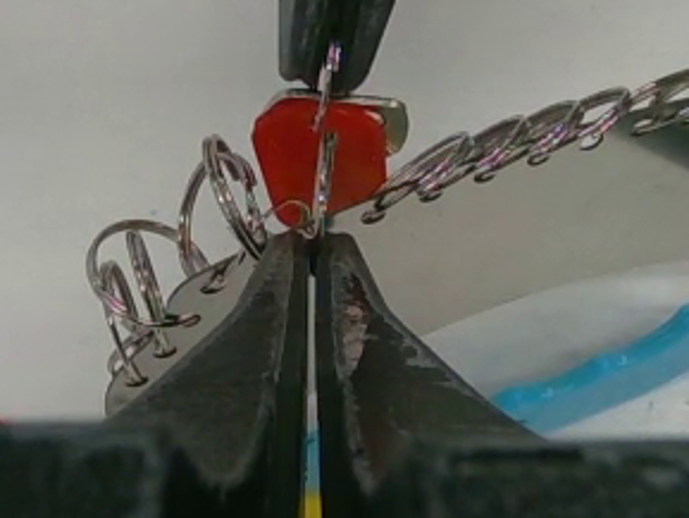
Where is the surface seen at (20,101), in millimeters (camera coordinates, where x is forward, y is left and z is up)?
(324, 115, 56)

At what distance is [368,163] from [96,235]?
0.571 feet

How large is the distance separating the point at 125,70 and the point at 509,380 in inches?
6.62

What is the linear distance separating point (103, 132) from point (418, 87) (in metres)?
0.11

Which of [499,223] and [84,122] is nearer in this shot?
[499,223]

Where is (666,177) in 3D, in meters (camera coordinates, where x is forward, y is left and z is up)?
(0.168, -0.058, 0.015)

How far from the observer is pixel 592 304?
26.2cm

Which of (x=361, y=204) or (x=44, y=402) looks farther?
(x=44, y=402)

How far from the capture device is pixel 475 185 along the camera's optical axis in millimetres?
152

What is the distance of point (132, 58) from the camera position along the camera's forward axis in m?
0.32

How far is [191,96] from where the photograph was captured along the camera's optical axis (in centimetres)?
31.2

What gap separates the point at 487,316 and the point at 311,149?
136 mm

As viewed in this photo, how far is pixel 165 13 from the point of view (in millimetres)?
328

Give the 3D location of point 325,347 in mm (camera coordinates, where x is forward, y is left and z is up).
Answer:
(100, 2, -9)

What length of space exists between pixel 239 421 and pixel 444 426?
0.02 metres

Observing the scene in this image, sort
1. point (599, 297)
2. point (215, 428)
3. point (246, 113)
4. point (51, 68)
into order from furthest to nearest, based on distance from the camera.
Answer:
point (51, 68)
point (246, 113)
point (599, 297)
point (215, 428)

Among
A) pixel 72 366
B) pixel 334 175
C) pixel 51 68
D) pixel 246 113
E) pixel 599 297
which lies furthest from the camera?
pixel 51 68

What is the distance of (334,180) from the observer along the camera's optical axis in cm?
14.5

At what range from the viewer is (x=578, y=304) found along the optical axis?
0.861 ft

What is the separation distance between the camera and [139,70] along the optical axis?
1.049 ft

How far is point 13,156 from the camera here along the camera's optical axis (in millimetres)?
315

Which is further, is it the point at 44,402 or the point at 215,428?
the point at 44,402

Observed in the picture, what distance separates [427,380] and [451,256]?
80 millimetres
